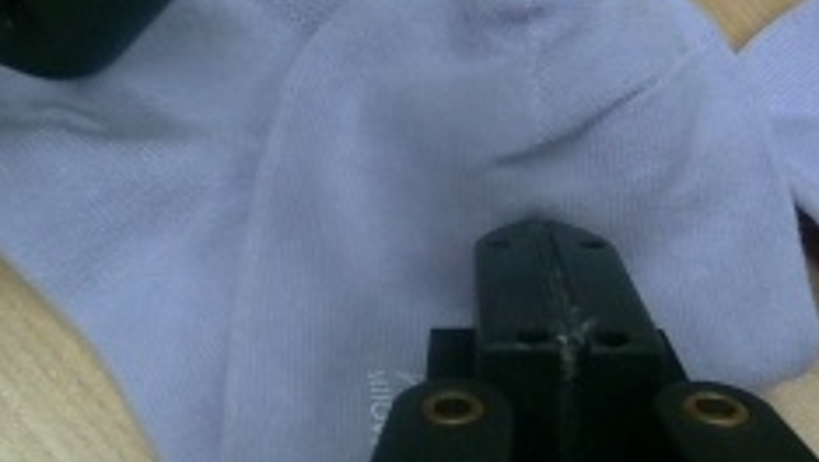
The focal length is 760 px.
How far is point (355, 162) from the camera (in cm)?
10.6
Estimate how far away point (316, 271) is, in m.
0.098
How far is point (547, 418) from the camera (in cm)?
7.4
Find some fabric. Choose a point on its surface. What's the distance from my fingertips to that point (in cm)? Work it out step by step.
Where the fingertips would meet: at (520, 313), depth ≈ 11.2 cm
Fabric: at (243, 194), depth ≈ 11.2 cm
Forward = object depth - fingertip depth = 11.2 - 11.2 = 0.0 cm
Right of the fingertips ≈ -4.1 cm
Down from the fingertips ≈ -1.8 cm
Straight-line distance = √(forward² + right² + down²) = √(0.0² + (-4.1)² + (-1.8)²) = 4.5 cm
